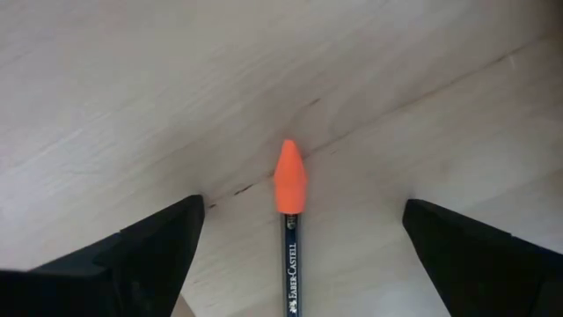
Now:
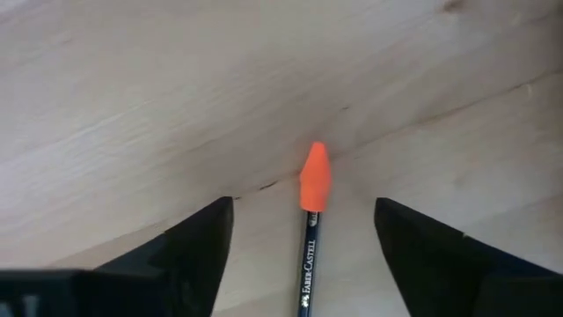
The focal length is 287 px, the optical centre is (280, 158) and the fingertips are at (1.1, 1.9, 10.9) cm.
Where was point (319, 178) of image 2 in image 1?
[293, 178]
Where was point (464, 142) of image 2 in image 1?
[448, 124]
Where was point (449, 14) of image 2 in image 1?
out of view
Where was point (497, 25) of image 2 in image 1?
out of view
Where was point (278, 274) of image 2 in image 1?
[264, 281]
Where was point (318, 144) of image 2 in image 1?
[289, 143]
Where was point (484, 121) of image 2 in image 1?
[468, 99]
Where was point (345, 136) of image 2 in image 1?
[318, 130]
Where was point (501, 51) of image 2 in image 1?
[479, 22]
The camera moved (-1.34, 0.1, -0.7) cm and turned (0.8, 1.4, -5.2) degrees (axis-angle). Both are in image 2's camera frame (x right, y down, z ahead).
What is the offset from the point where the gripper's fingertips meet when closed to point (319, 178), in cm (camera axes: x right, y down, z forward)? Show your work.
Same point in image 1: (293, 178)
Lens distortion: small
With the camera's turn undone = (293, 178) rotated by (-0.8, -1.4, 5.2) degrees = (284, 183)
Disparity in x = 284 - 319 = -35 px
Pixels from centre = 284 - 280 = 4 px
Depth = (focal length * move right - pixels from centre * move ahead) / disparity = (287 * (-1.34) - 4 * (-0.7)) / (-35) = (-384.58 - (-2.8)) / (-35) = -381.78 / (-35) = 10.9 cm
Right of the camera = (x - centre x) * depth / focal length = (319 - 280) * 10.9 / 287 = 1.5 cm
Down from the camera = (y - centre y) * depth / focal length = (178 - 158) * 10.9 / 287 = 0.8 cm
From the fingertips = (right, down, depth) - fingertips = (1.5, 0.8, 10.9) - (1.1, 1.9, 10.9) = (0.4, -1.1, 0.0) cm
Between the fingers? maybe
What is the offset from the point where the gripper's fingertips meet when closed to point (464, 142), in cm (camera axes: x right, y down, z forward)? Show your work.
Same point in image 1: (448, 124)
Lens distortion: small
With the camera's turn undone = (448, 124) rotated by (-0.8, -1.4, 5.2) degrees = (441, 143)
Disparity in x = 441 - 464 = -23 px
Pixels from centre = 441 - 280 = 161 px
Depth = (focal length * move right - pixels from centre * move ahead) / disparity = (287 * (-1.34) - 161 * (-0.7)) / (-23) = (-384.58 - (-112.7)) / (-23) = -271.88 / (-23) = 11.8 cm
Right of the camera = (x - centre x) * depth / focal length = (464 - 280) * 11.8 / 287 = 7.6 cm
Down from the camera = (y - centre y) * depth / focal length = (142 - 158) * 11.8 / 287 = -0.7 cm
From the fingertips = (right, down, depth) - fingertips = (7.6, -0.7, 11.8) - (1.1, 1.9, 10.9) = (6.5, -2.6, 0.9) cm
Between the fingers? no
